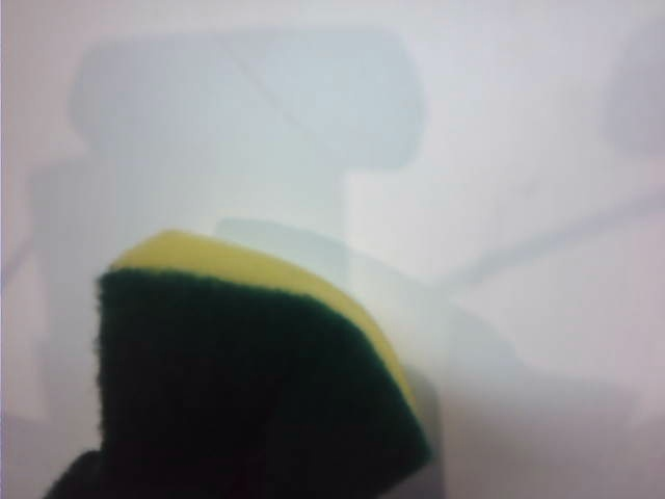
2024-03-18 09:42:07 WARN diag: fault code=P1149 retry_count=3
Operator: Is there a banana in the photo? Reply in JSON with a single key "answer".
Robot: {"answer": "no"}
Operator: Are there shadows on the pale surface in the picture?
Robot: Yes, there are soft grey shadows across the pale surface.
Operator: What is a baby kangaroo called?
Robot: A joey
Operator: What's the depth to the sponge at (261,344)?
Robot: Around 8.1 centimeters.
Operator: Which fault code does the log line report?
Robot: The log line reports fault code P1149.
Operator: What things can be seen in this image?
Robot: A yellow and dark green sponge, a dark shape at the bottom left edge, and a pale surface with grey shadows are in view.
